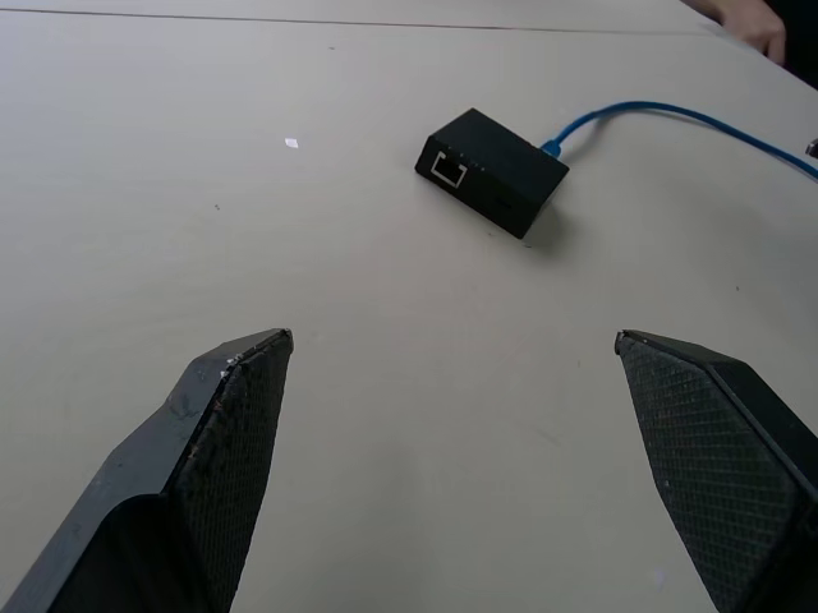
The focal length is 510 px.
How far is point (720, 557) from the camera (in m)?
0.07
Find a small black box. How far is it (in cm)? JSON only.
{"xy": [476, 158], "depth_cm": 22.2}
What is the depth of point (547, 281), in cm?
21.6
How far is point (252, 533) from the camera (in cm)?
7.9
